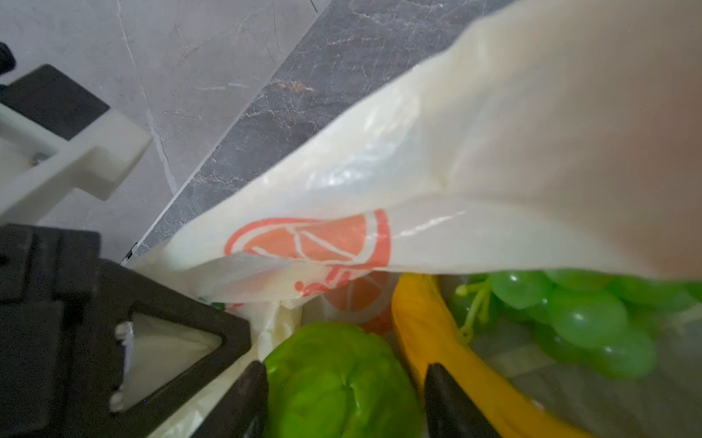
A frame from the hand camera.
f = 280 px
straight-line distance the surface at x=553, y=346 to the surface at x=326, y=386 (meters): 0.087
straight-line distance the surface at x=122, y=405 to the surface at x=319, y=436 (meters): 0.071
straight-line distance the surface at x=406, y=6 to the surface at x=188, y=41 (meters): 0.235
